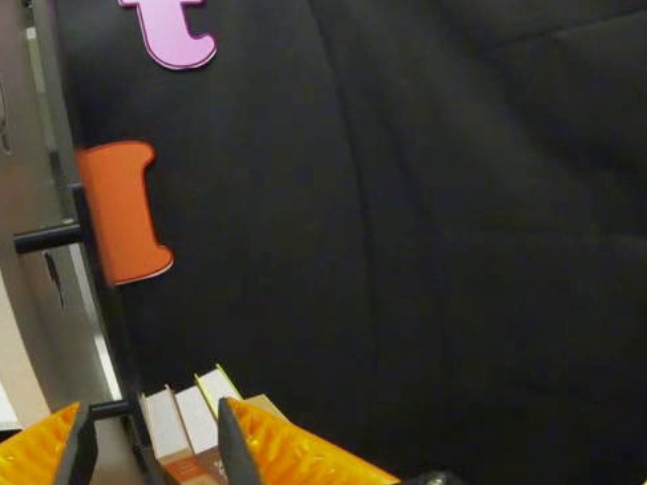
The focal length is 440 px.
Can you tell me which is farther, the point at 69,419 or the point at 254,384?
the point at 254,384

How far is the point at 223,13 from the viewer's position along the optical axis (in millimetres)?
751

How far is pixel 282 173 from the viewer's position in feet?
2.739

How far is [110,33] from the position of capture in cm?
62.6

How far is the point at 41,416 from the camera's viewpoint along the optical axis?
0.349 ft

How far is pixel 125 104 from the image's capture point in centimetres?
65.9

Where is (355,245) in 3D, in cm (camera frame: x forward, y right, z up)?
(95.5, 7.3, -0.7)

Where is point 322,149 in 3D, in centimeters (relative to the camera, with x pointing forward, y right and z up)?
(88.0, 0.4, 21.7)

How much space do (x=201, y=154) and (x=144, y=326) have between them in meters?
0.382

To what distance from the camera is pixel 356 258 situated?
962 millimetres

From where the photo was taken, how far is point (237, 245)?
31.60 inches

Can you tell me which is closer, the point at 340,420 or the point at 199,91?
the point at 199,91

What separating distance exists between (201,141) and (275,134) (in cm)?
15.7

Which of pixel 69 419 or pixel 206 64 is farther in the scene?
pixel 206 64

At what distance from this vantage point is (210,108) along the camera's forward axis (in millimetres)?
739

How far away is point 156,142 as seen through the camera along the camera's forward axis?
0.692 m

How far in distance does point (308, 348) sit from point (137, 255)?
45.5 centimetres

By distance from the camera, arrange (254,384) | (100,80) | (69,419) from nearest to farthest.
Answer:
(69,419)
(100,80)
(254,384)

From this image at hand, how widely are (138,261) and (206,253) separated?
0.435 feet

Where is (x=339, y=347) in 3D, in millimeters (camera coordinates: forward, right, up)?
(977, 51, -273)

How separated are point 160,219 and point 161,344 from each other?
27.8 cm

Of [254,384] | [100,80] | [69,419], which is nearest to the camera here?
[69,419]

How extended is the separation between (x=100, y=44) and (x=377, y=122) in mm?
606
